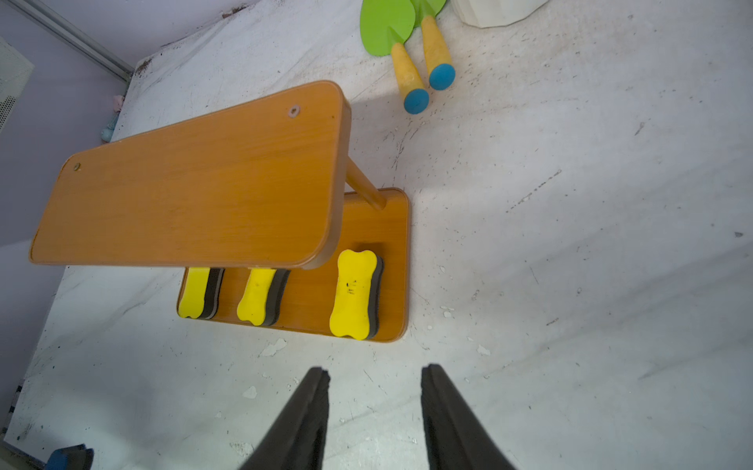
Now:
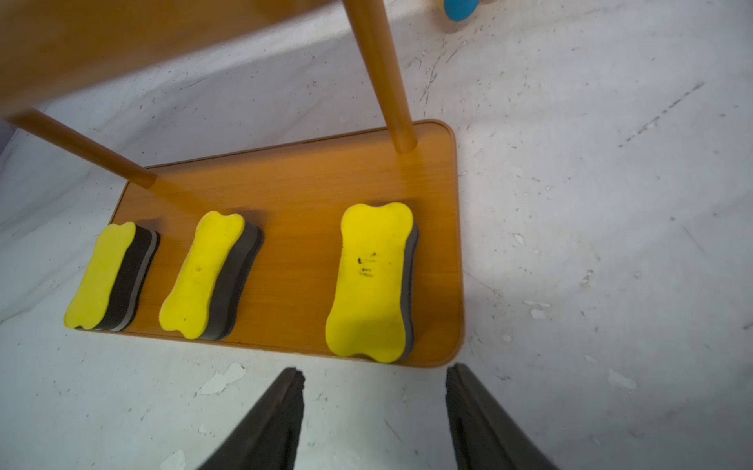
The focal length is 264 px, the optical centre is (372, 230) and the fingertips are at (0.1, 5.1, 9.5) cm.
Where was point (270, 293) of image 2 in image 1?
[298, 298]
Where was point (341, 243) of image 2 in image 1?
[337, 273]
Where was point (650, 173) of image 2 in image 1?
[519, 231]
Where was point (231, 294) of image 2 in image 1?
[276, 299]
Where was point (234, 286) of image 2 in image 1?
[277, 293]
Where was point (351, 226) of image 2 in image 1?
[343, 263]
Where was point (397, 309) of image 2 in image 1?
[366, 313]
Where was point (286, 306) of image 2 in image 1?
[308, 306]
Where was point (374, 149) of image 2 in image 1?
[360, 206]
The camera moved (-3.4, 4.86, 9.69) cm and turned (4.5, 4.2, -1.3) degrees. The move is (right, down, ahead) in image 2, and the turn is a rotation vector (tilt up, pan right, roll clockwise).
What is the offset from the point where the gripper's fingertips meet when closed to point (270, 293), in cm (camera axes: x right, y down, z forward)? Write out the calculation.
Same point in image 1: (298, 298)
Lens distortion: small, but non-square pixels can throw off triangulation
Estimated depth ≈ 16.4 cm
Right of the camera ≈ -6.3 cm
Down from the camera ≈ 3.7 cm
From the fingertips = (right, down, depth) − fingertips = (-6.3, 3.7, 16.4) − (0.1, 5.1, 9.5) = (-6.4, -1.4, 6.9) cm
Is that point where the fingertips would close? no
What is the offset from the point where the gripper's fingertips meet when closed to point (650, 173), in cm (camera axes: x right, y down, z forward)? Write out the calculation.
Same point in image 1: (519, 231)
Lens distortion: small
Without the rotation = (519, 231) rotated by (-4.5, -4.2, 1.3) degrees = (495, 254)
Shift in x = 495 − 650 = -155 px
Pixels from centre = 495 − 372 = 123 px
Depth = (focal length × move right − pixels from centre × move ahead) / shift = (264 × (-3.4) − 123 × 9.69) / (-155) = (-897.6 − 1191.87) / (-155) = -2089.47 / (-155) = 13.5 cm
Right of the camera ≈ 14.3 cm
Down from the camera ≈ -2.7 cm
From the fingertips = (right, down, depth) − fingertips = (14.3, -2.7, 13.5) − (0.1, 5.1, 9.5) = (14.2, -7.8, 4.0) cm
Is that point where the fingertips would close? no
